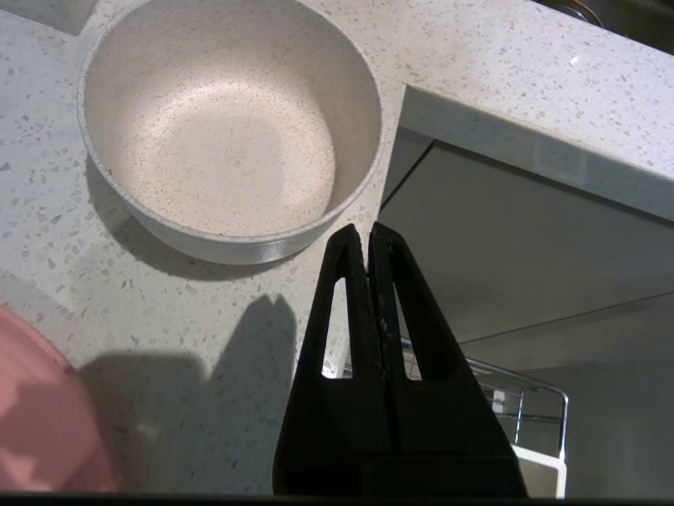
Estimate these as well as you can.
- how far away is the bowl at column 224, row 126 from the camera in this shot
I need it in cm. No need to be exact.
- 22 centimeters.
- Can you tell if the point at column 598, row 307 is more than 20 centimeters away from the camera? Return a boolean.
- True
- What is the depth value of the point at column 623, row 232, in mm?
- 351 millimeters.
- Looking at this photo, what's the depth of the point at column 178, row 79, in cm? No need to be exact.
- 21 centimeters.
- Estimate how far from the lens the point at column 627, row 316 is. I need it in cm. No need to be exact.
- 51 centimeters.
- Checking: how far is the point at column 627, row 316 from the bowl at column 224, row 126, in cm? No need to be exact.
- 49 centimeters.
